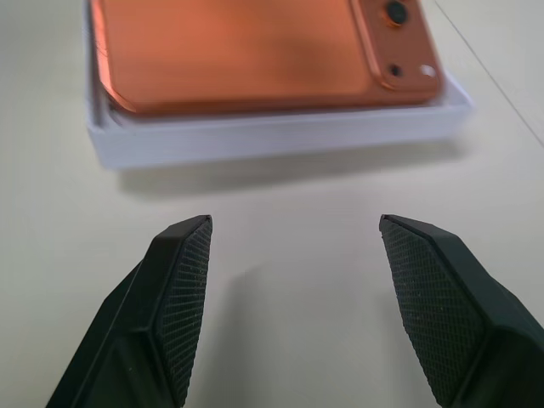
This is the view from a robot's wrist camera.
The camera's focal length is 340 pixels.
Checking the point at (141, 281) against the point at (138, 133), the one with less depth is the point at (141, 281).
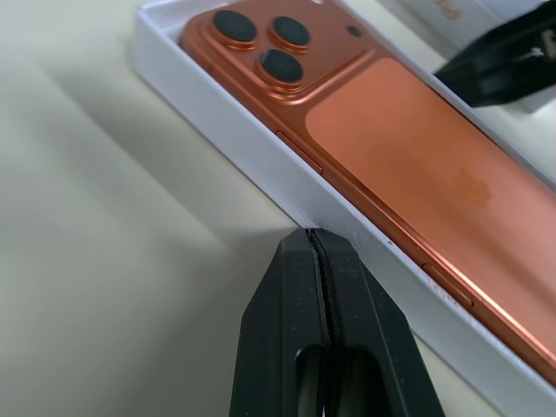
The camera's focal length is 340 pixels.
Checking the white box at pixel (260, 160) against the point at (349, 287), the one with less depth is the point at (349, 287).
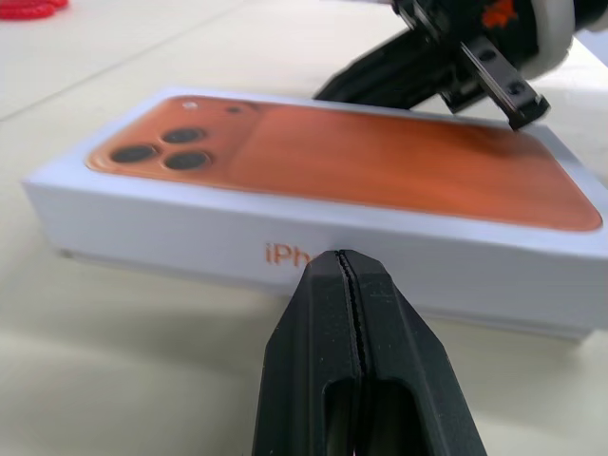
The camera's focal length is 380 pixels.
Checking the point at (226, 122) against the point at (168, 365), the one with less depth is the point at (168, 365).
